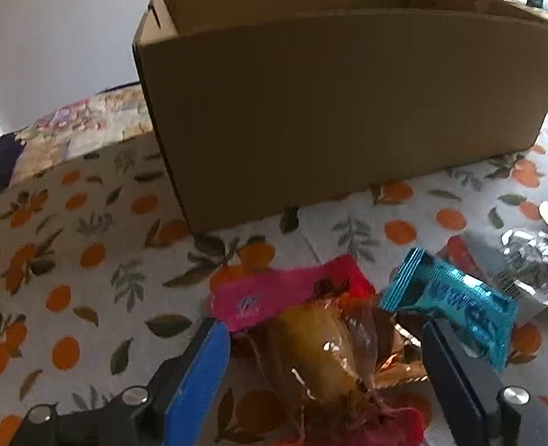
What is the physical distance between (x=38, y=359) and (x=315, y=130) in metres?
0.21

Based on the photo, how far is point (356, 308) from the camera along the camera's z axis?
0.15 metres

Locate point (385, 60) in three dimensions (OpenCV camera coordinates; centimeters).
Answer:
(5.5, -8.4, 16.3)

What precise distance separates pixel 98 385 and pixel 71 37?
194.3 centimetres

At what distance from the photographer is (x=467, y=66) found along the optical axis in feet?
0.58

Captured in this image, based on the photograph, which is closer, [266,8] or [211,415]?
[211,415]

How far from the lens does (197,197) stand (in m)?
0.20

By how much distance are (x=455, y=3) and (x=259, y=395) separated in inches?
15.43

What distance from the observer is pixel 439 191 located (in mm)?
228

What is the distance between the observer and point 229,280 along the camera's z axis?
0.632ft

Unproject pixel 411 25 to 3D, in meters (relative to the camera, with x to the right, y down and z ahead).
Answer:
(0.066, -0.101, 0.150)

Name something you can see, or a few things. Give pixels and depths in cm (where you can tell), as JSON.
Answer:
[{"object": "open cardboard box", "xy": [346, 104], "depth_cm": 17.8}, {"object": "teal packet", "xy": [451, 305], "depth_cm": 13.7}, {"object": "pink-ended clear snack packet", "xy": [323, 359]}]

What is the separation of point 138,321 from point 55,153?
818mm

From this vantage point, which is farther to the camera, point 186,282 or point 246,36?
point 186,282

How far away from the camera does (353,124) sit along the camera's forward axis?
0.622 feet

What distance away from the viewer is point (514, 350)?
5.55 inches

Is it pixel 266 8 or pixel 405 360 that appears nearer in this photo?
pixel 405 360

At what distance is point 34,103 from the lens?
1.59 meters
